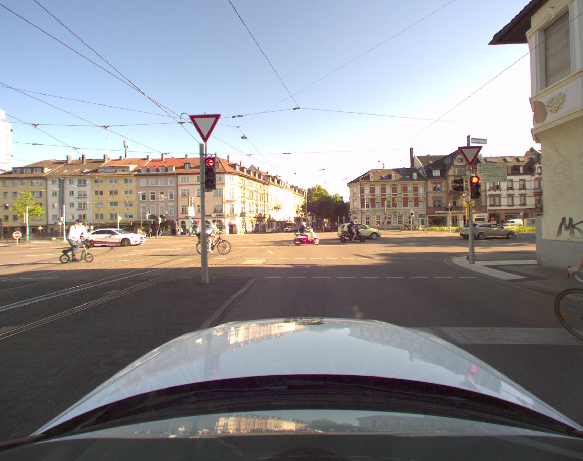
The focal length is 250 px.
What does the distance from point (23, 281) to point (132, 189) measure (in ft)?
202

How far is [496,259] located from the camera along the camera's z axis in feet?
30.3

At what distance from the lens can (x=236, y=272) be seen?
775 centimetres

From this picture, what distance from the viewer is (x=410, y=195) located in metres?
56.1

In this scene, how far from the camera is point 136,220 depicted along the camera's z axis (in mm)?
59681

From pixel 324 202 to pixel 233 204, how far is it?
24430mm

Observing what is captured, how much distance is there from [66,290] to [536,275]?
11790 millimetres

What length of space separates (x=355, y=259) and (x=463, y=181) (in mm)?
4824

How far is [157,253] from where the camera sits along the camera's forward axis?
13756 millimetres

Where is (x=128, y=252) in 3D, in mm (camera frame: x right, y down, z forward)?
(-9430, 1258, 14799)

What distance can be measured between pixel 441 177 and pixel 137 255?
61.4 m

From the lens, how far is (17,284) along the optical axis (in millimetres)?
6721

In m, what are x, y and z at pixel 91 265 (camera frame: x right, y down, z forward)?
(-7.93, 1.34, 10.19)

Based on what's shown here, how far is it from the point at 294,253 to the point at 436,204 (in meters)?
55.9

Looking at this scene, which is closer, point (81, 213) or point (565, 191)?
point (565, 191)

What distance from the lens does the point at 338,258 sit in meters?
10.6

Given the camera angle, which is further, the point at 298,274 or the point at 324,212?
the point at 324,212

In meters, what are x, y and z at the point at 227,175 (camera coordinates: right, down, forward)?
(-14.89, -12.87, 58.46)

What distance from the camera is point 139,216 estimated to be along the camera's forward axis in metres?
59.7

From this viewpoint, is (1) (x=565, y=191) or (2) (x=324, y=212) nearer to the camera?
(1) (x=565, y=191)

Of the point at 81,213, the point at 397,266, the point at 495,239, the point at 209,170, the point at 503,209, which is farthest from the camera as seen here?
the point at 81,213

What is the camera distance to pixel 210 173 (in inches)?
250

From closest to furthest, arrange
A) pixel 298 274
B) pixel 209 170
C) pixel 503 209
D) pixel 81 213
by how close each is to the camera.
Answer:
pixel 209 170
pixel 298 274
pixel 503 209
pixel 81 213
